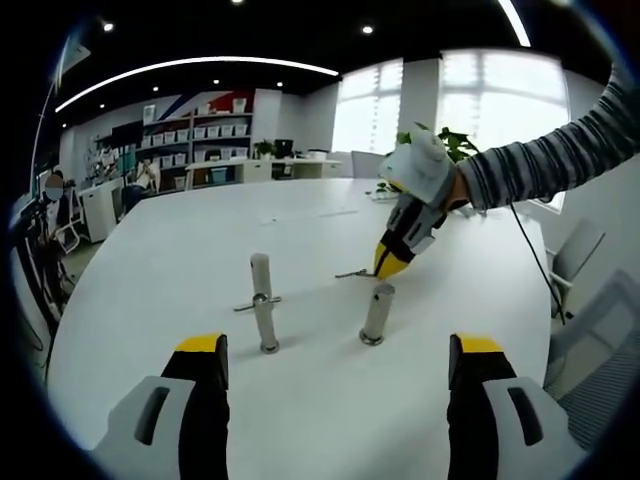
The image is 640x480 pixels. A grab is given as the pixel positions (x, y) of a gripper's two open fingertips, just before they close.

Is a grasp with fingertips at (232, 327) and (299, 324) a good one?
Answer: Yes

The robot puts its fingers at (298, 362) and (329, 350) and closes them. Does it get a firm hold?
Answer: No

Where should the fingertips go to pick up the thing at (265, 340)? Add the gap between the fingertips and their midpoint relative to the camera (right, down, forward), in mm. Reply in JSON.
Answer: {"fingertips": [[244, 326], [285, 321]], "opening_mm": 36, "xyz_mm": [-58, 68, 166]}

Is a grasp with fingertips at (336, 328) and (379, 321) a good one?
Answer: No

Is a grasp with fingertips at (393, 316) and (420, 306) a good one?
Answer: No

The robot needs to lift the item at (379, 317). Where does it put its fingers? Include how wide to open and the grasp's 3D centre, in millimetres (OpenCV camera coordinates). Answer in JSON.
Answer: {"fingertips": [[356, 308], [397, 319]], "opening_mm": 41, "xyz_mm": [41, 65, 190]}

